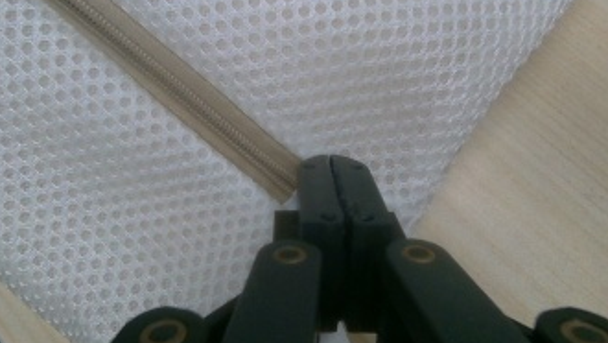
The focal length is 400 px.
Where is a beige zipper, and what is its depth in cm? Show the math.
Location: (152, 72)
Edge pixels: (131, 76), (159, 42)
Size in pixels = √((159 - 131)² + (76 - 42)²) = 44 px
Real size ≈ 1.3 cm
Depth = focal length · real size / size in pixels = 400 · 1.3 / 44 = 11.8 cm
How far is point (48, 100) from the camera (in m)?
0.112
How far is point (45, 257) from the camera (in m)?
0.106
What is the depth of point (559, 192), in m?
0.112
